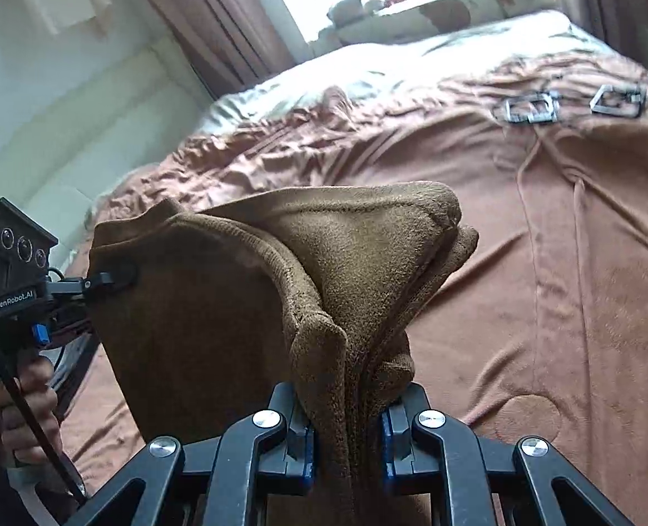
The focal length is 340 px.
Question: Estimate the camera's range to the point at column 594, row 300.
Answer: 0.237 m.

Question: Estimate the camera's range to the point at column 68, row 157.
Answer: 1.013 m.

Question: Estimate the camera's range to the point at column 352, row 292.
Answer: 0.110 m.

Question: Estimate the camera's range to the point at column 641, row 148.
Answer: 0.271 m.

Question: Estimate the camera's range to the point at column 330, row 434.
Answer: 0.088 m.

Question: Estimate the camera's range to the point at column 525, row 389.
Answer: 0.221 m.

